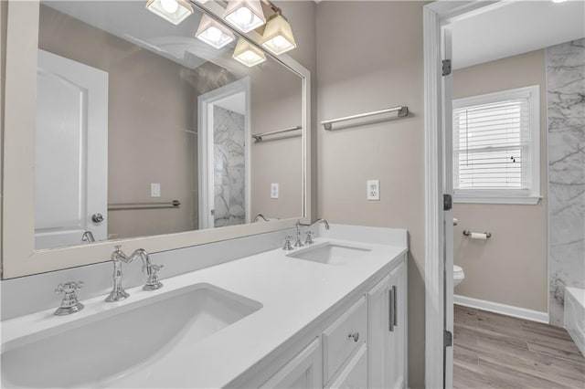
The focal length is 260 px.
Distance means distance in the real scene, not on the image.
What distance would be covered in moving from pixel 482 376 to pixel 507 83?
247 cm

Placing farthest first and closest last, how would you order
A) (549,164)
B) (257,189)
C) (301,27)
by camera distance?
1. (549,164)
2. (301,27)
3. (257,189)

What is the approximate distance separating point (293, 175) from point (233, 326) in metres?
1.14

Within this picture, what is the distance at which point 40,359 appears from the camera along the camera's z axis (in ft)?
1.80

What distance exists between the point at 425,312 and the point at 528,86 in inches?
92.3

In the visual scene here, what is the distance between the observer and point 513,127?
94.7 inches

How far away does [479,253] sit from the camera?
2518 mm

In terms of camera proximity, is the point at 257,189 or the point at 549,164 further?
the point at 549,164

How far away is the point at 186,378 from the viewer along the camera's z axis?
42 cm

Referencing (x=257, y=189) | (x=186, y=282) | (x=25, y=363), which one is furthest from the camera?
(x=257, y=189)

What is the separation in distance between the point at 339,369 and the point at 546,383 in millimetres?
1667

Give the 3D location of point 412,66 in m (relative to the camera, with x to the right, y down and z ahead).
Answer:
(0.66, -0.71, 1.40)

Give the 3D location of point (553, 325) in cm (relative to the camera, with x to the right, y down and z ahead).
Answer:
(221, 111, 217)

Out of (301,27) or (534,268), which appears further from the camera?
(534,268)

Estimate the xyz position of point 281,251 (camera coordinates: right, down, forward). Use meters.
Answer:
(-0.06, 0.30, 1.35)

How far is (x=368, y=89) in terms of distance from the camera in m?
1.55

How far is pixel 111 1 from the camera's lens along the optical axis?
84 centimetres

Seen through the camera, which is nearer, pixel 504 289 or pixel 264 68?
pixel 264 68

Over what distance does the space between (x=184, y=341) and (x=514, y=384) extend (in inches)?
75.3

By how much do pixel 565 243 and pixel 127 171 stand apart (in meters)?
3.15

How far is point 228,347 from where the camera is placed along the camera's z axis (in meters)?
0.50

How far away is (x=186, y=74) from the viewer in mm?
1032

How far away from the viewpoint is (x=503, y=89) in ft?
7.93
